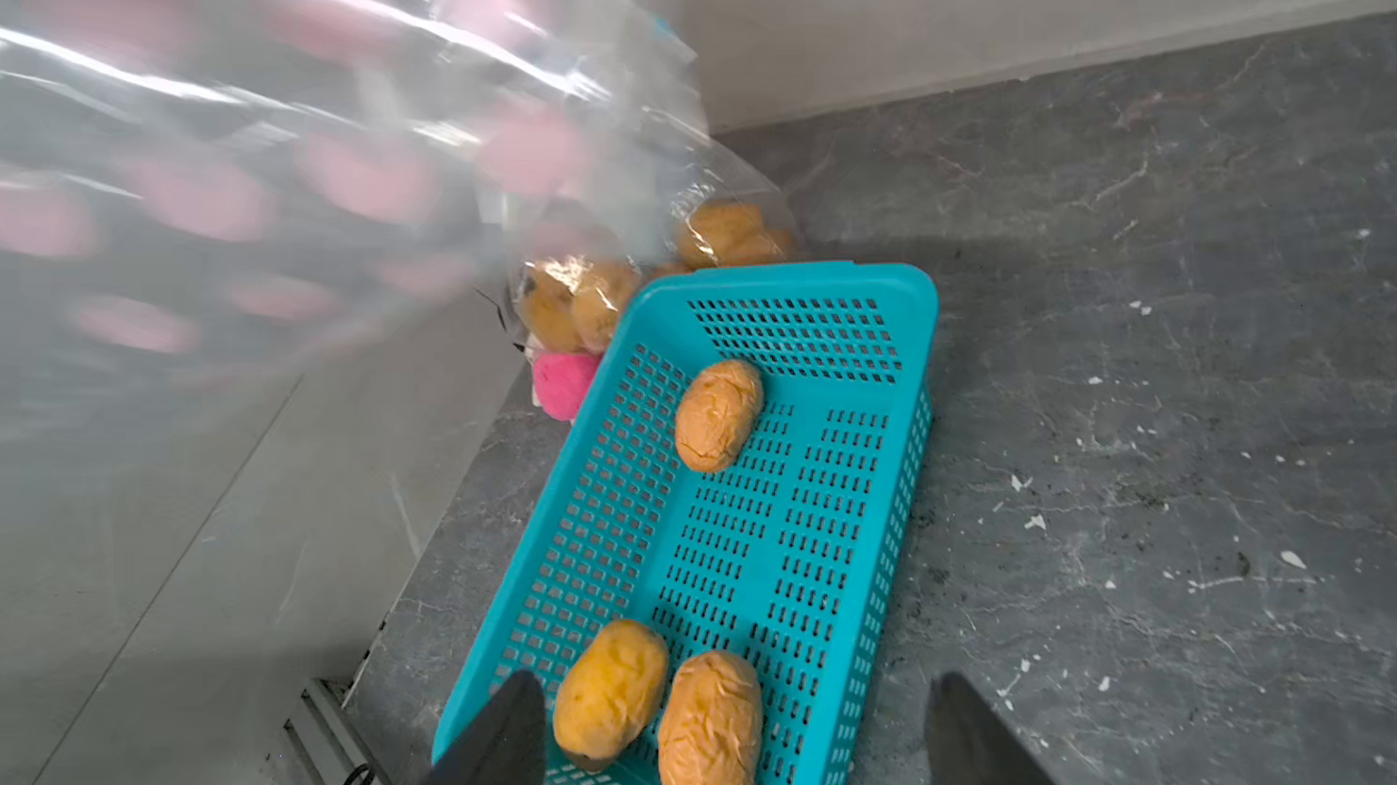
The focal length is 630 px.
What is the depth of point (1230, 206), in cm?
39.2
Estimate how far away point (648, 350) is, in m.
0.513
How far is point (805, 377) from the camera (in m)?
0.496
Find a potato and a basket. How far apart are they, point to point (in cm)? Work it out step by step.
Potato: pixel (710, 739), depth: about 35.8 cm
Basket: pixel (748, 558), depth: about 45.8 cm
Difference across the image: about 6.7 cm
Depth difference = 45.8 - 35.8 = 10.0 cm
Total distance = sqrt(difference across the image^2 + depth difference^2) = sqrt(6.7^2 + 10.0^2) = 12.0 cm
